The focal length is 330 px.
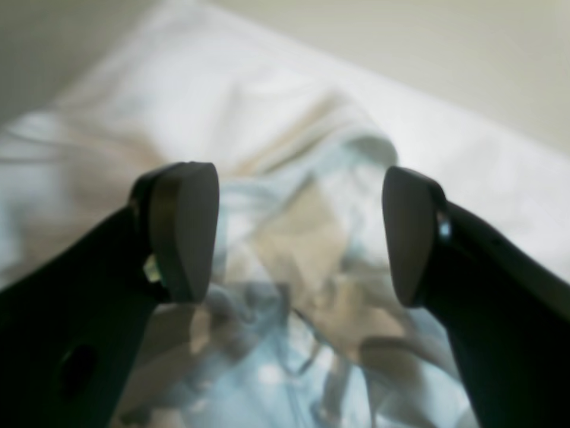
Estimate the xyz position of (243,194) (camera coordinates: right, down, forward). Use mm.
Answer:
(-24, -12, 191)

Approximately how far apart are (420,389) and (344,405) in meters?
0.038

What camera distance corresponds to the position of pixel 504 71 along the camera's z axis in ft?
0.630

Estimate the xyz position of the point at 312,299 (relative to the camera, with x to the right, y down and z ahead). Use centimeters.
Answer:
(1.5, 4.6, 17.5)

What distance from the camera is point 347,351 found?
16.5 cm

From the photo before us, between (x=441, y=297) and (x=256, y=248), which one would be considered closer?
(x=441, y=297)

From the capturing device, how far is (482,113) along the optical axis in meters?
0.189

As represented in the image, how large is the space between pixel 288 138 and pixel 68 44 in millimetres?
179

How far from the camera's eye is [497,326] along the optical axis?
0.199ft

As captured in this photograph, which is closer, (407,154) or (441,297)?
(441,297)

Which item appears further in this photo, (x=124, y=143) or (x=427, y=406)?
(x=124, y=143)

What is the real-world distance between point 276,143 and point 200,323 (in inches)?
4.44

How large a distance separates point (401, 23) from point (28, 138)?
0.845 feet

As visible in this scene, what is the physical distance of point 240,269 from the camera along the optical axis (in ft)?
0.606

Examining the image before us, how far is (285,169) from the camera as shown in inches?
7.46

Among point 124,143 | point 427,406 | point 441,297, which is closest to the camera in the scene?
point 441,297

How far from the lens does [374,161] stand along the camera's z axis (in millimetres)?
189

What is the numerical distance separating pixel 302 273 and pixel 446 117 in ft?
0.412

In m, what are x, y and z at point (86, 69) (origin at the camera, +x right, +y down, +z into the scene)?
(-0.138, -0.101, 0.231)

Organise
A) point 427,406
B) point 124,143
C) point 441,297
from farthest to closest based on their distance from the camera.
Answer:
point 124,143, point 427,406, point 441,297

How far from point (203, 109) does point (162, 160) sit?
0.042m

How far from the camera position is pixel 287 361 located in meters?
0.171

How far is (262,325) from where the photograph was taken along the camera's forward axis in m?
0.175
